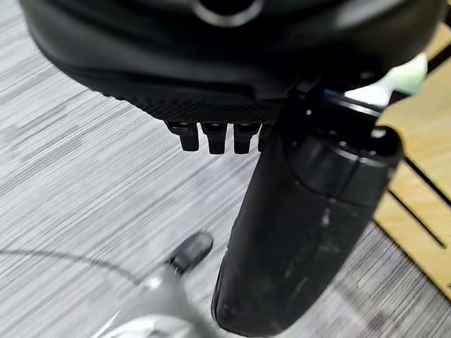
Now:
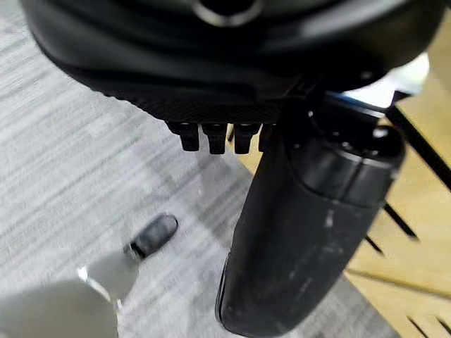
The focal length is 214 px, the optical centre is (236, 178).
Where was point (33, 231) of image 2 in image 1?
[130, 231]
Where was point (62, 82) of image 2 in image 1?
hidden
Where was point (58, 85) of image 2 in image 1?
hidden
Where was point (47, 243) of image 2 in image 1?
[142, 243]
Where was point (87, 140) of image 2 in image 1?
[174, 149]
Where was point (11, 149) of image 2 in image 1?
[111, 156]
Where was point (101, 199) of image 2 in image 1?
[187, 205]
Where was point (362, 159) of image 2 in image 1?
on the gripper
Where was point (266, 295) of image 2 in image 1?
on the gripper
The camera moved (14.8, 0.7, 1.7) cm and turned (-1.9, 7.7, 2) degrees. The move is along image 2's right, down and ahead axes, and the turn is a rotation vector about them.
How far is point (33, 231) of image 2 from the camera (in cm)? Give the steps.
In image 1: (130, 231)
Lens distortion: small
With the camera's turn undone = (130, 231) rotated by (1.9, -7.7, -2) degrees = (95, 232)
Disparity in x = 95 − 33 = 62 px
Pixels from centre = 95 − 236 = -141 px
Depth = (focal length × move right − pixels from centre × move ahead) ÷ disparity = (214 × 14.8 − (-141) × 1.7) ÷ 62 = (3167.2 − (-239.7)) ÷ 62 = 3406.9 ÷ 62 = 55.0 cm
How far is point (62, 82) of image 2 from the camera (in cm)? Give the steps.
In image 1: hidden, so can't triangulate
Estimated depth ≈ 65.5 cm
